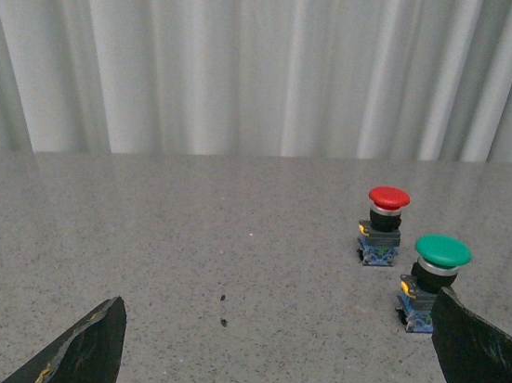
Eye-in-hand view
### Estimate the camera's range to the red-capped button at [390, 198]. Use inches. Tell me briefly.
About 13.8 inches from the camera.

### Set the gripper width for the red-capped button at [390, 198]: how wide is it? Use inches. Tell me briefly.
1.4 inches

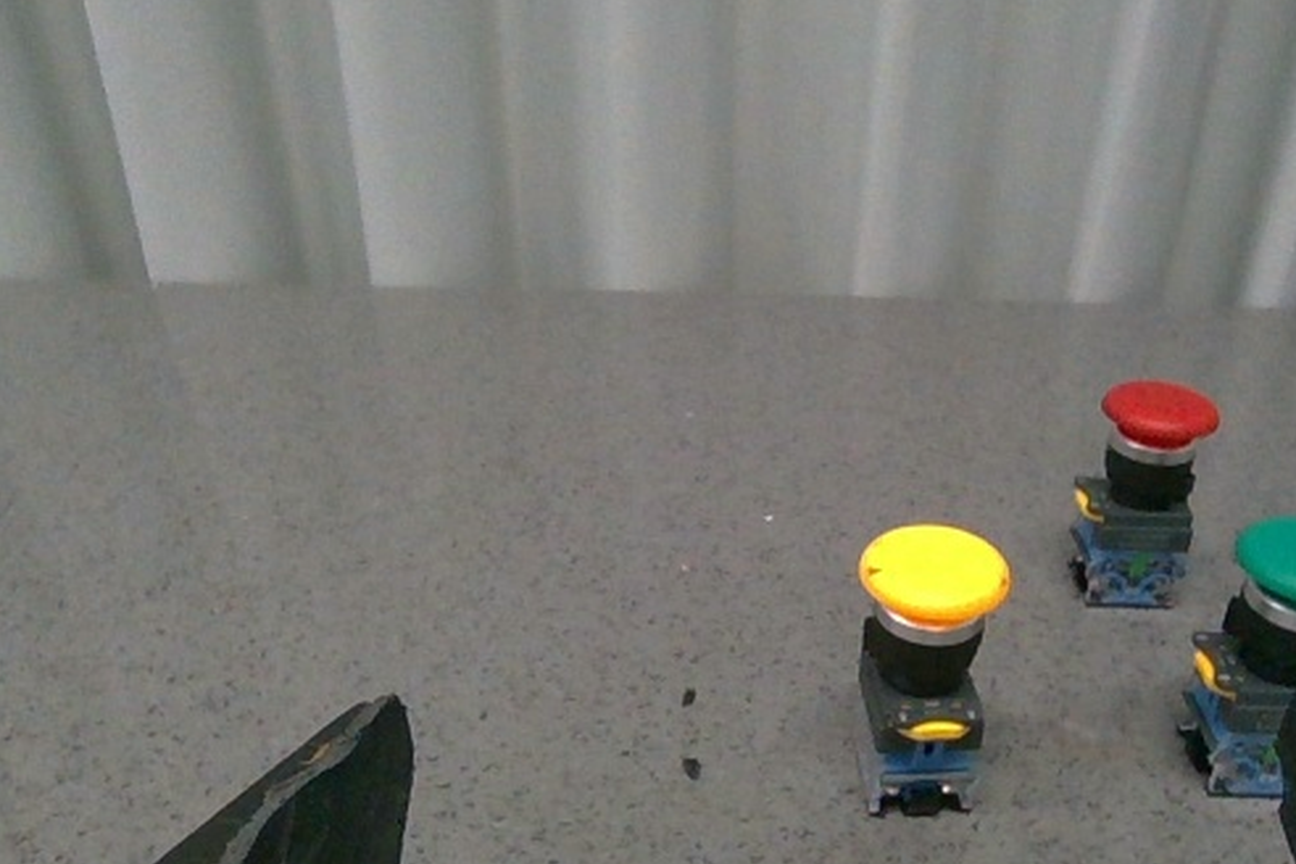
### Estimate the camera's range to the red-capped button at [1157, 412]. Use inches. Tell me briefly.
About 13.9 inches from the camera.

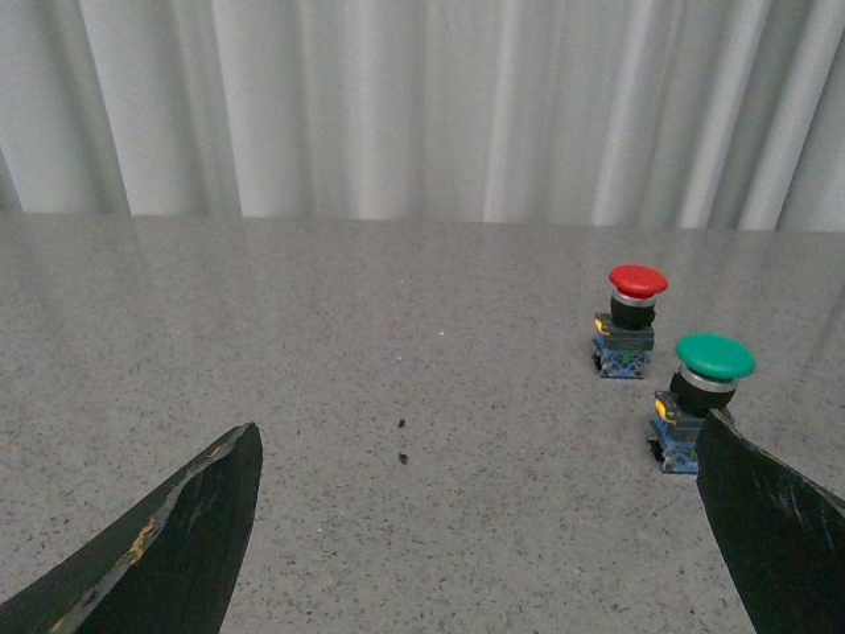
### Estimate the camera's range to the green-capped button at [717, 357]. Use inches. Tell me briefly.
About 10.7 inches from the camera.

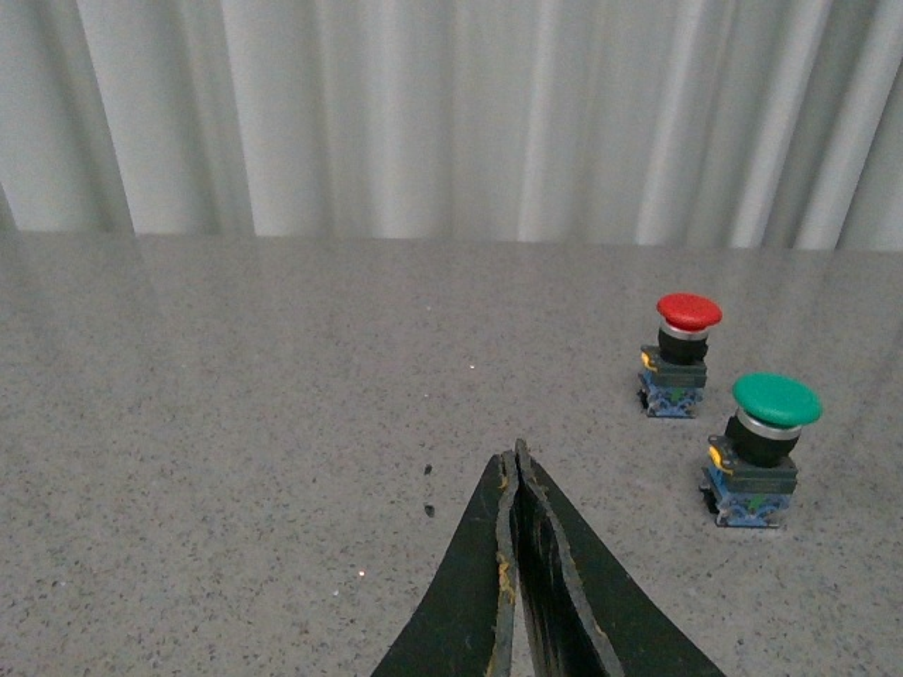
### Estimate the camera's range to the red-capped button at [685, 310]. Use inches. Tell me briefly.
About 13.4 inches from the camera.

